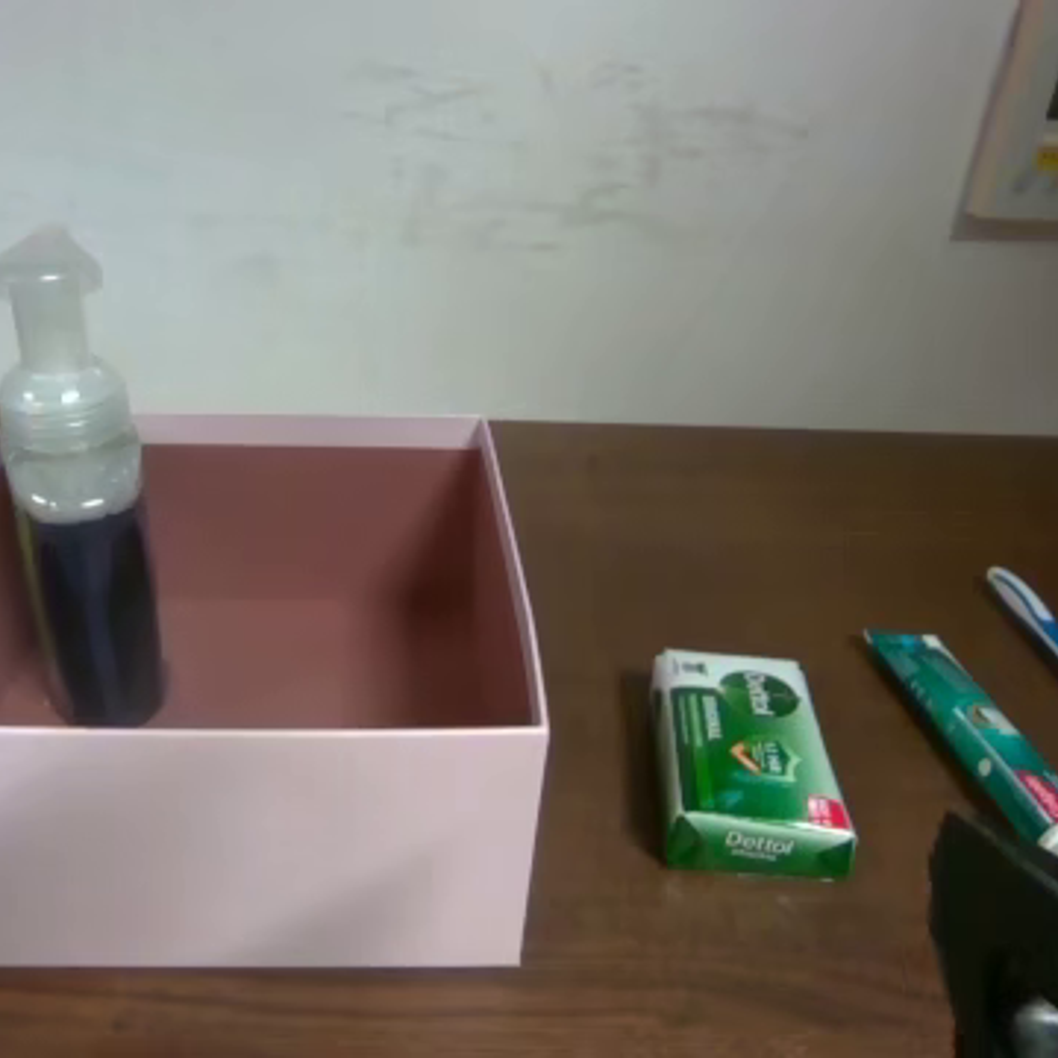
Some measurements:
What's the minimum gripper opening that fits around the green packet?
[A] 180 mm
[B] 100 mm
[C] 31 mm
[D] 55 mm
D
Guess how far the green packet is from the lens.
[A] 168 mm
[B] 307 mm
B
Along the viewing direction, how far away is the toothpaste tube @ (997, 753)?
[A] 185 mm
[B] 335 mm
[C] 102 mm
B
